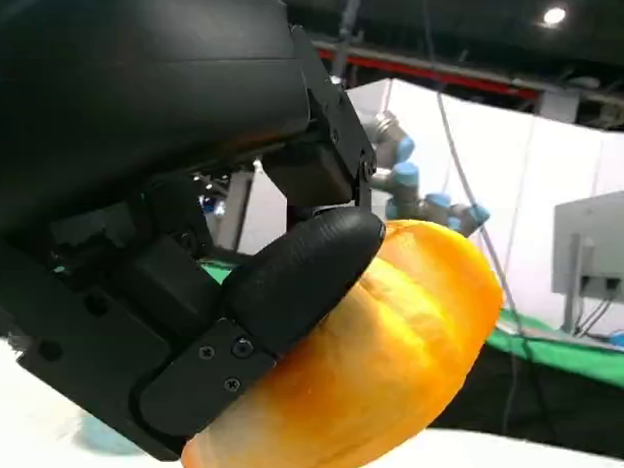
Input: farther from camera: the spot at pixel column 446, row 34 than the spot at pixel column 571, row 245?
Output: Yes
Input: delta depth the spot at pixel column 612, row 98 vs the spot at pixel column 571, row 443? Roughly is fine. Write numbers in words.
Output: Nine feet
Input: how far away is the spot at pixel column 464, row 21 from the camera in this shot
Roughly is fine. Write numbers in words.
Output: Eleven feet
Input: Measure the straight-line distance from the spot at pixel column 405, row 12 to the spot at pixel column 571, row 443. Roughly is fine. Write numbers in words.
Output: Twelve feet
